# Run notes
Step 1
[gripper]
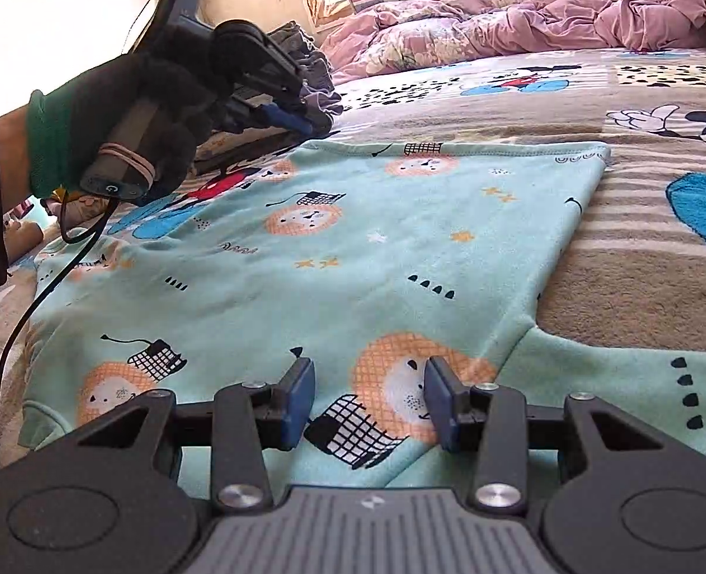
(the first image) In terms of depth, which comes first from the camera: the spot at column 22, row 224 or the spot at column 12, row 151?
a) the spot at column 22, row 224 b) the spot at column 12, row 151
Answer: b
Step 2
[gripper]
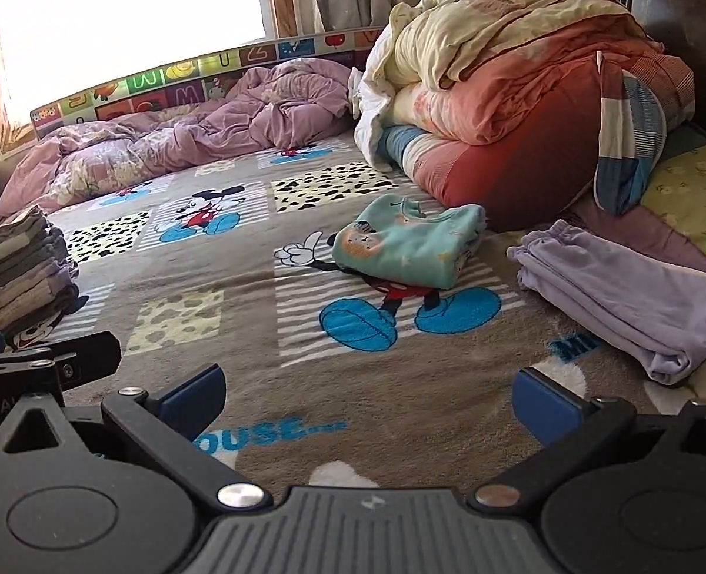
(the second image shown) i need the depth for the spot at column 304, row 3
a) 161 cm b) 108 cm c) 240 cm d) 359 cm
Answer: a
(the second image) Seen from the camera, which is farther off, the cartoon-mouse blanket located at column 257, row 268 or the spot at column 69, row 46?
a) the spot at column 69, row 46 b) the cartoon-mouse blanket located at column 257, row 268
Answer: a
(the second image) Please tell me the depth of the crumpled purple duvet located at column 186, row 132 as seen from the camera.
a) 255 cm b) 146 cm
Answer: b
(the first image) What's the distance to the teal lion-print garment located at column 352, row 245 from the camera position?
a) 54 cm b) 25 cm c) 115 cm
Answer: b
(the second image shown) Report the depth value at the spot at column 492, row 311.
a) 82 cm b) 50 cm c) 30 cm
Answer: b
